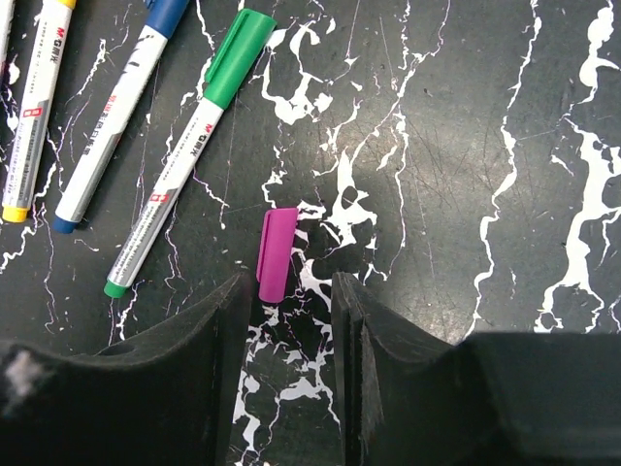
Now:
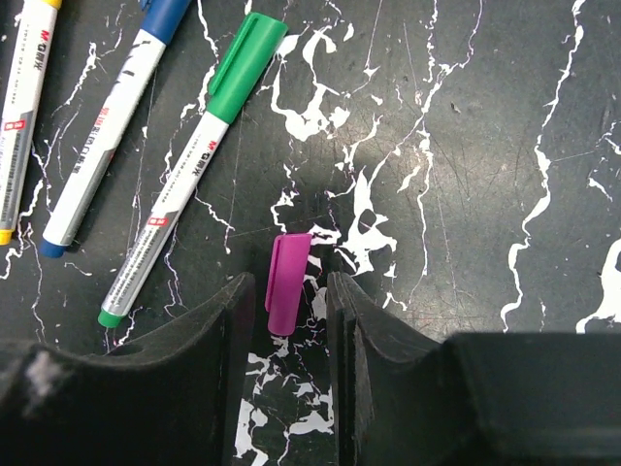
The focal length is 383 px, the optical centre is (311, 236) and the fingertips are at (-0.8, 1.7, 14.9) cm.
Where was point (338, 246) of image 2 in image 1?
[323, 220]
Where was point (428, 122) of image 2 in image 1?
[403, 106]
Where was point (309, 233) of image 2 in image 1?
[296, 209]
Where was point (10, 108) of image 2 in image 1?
[28, 97]
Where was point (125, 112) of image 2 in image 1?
[131, 99]
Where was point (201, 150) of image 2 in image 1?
[198, 133]
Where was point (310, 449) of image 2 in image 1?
[299, 414]
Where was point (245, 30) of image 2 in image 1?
[238, 24]
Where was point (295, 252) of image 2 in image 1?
[284, 226]
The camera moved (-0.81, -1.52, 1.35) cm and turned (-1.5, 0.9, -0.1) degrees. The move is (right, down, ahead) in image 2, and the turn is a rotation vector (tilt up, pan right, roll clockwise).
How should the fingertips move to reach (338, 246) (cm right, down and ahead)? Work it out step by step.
Match in image 1: (323, 220)
Lens distortion: small
Corrected for the turn = (323, 220) rotated by (1.5, -0.9, 0.1) degrees = (317, 210)
Shift in y = 210 - 246 = -36 px
Pixels from centre = 210 - 236 = -26 px
Depth = (focal length · move down - pixels from centre · move ahead) / shift = (383 · (-1.52) - (-26) · 1.35) / (-36) = (-582.16 - (-35.1)) / (-36) = -547.06 / (-36) = 15.2 cm
Right of the camera = (x - centre x) · depth / focal length = (338 - 311) · 15.2 / 383 = 1.1 cm
Down from the camera = (y - centre y) · depth / focal length = (246 - 236) · 15.2 / 383 = 0.4 cm
From the fingertips = (right, down, depth) - fingertips = (1.1, 0.4, 15.2) - (-0.8, 1.7, 14.9) = (1.9, -1.3, 0.3) cm
Between the fingers? maybe
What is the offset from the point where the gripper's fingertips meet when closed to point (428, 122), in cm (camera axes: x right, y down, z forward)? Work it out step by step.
Match in image 1: (403, 106)
Lens distortion: small
Corrected for the turn = (403, 106) rotated by (1.5, -0.9, 0.1) degrees = (398, 95)
Shift in x = 398 - 428 = -30 px
Pixels from centre = 398 - 311 = 87 px
Depth = (focal length · move right - pixels from centre · move ahead) / shift = (383 · (-0.81) - 87 · 1.35) / (-30) = (-310.23 - 117.45) / (-30) = -427.68 / (-30) = 14.3 cm
Right of the camera = (x - centre x) · depth / focal length = (428 - 311) · 14.3 / 383 = 4.4 cm
Down from the camera = (y - centre y) · depth / focal length = (122 - 236) · 14.3 / 383 = -4.3 cm
From the fingertips = (right, down, depth) - fingertips = (4.4, -4.3, 14.3) - (-0.8, 1.7, 14.9) = (5.2, -6.0, -0.6) cm
Between the fingers? no
